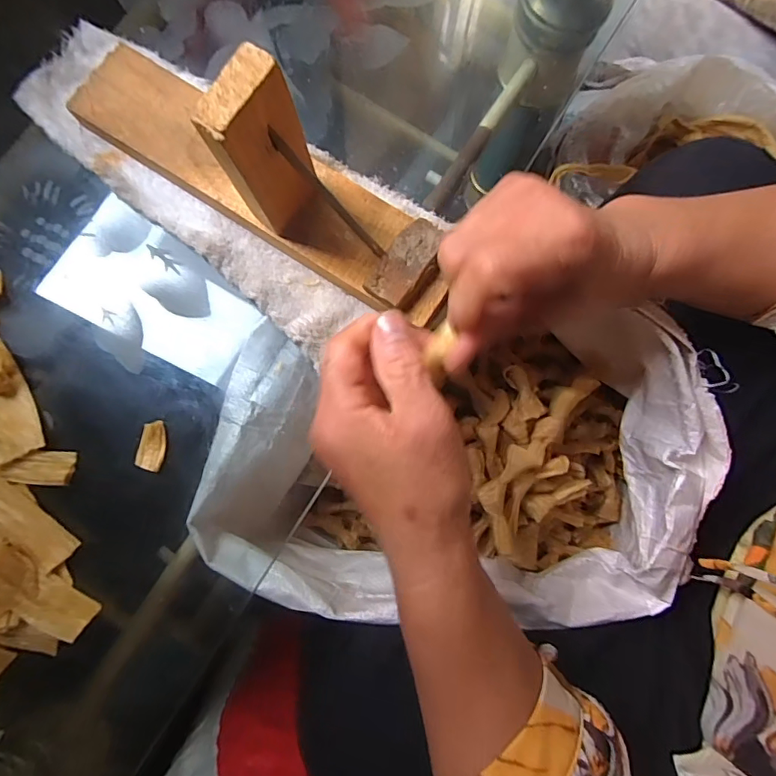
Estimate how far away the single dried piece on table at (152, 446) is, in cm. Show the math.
Opposite edges: (160, 420), (146, 471)
Actual size parallel to the image plane: about 3.3 cm
Apparent size = sqrt((160 - 146)^2 + (471 - 420)^2) = 53 px
Focal length: about 490 px
Distance = focal length * actual size / apparent size = 490 * 3.3 / 53 = 30.5 cm
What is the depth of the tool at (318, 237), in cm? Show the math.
Opposite edges: (83, 81), (445, 294)
Actual size parallel to the image plane: about 23.4 cm
Apparent size = sqrt((445 - 83)^2 + (294 - 81)^2) = 420 px
Distance = focal length * actual size / apparent size = 490 * 23.4 / 420 = 27.3 cm
